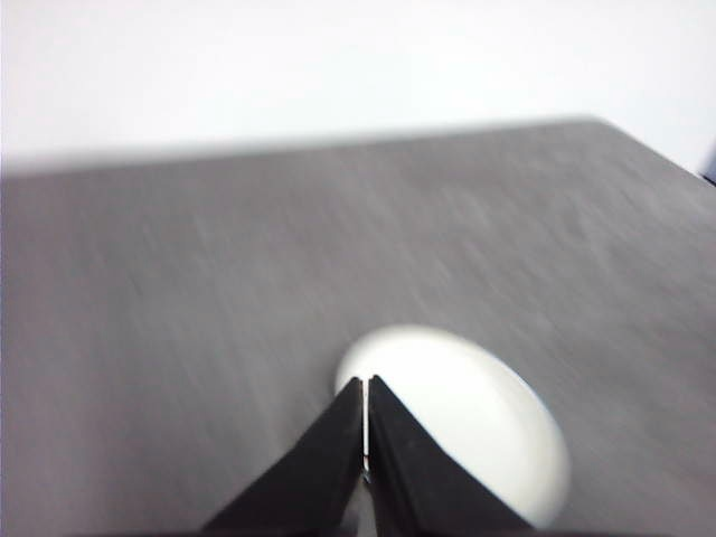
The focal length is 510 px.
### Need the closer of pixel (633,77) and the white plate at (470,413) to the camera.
the white plate at (470,413)

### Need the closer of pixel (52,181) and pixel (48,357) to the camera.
pixel (48,357)

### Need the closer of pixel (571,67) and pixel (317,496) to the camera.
pixel (317,496)

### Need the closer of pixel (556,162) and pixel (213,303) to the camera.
pixel (213,303)

